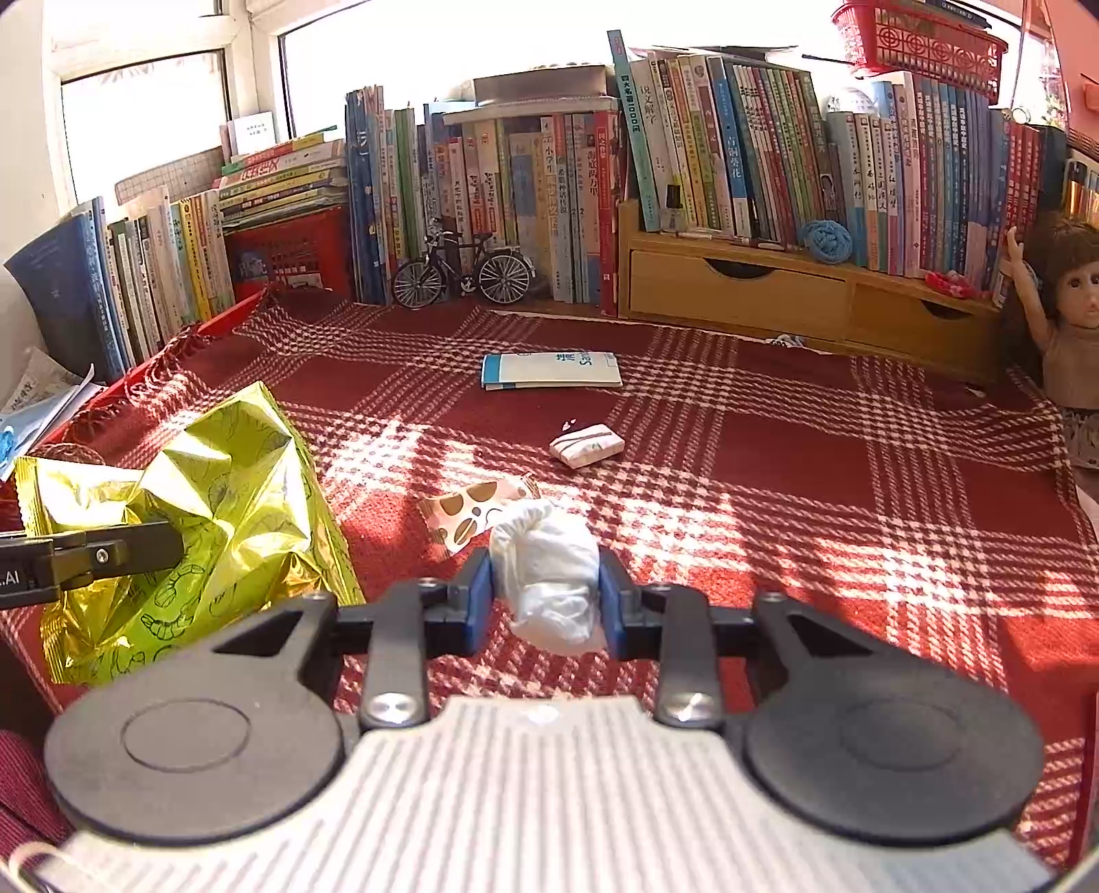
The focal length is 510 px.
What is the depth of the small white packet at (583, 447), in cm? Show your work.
Real size ≈ 4.7 cm
Endpoints: (553, 456), (620, 437)
Size in the image = sqrt((620 - 553)^2 + (456 - 437)^2) = 70 px
Distance = focal length * real size / size in the image = 510 * 4.7 / 70 = 34.2 cm
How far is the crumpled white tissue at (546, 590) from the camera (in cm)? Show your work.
Real size ≈ 4.2 cm
Endpoints: (542, 499), (549, 652)
Size in the image = sqrt((549 - 542)^2 + (652 - 499)^2) = 153 px
Distance = focal length * real size / size in the image = 510 * 4.2 / 153 = 14.0 cm
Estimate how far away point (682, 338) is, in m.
0.489
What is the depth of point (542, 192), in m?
0.555
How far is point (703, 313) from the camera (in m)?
0.520
